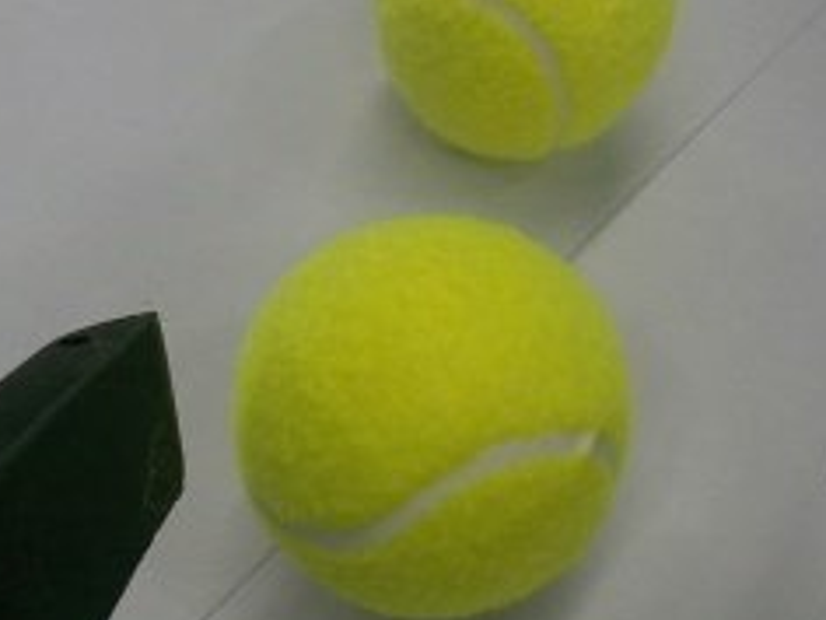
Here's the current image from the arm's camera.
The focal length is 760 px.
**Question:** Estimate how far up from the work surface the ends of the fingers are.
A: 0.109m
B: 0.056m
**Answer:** B

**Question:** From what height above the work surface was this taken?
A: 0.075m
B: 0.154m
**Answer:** B

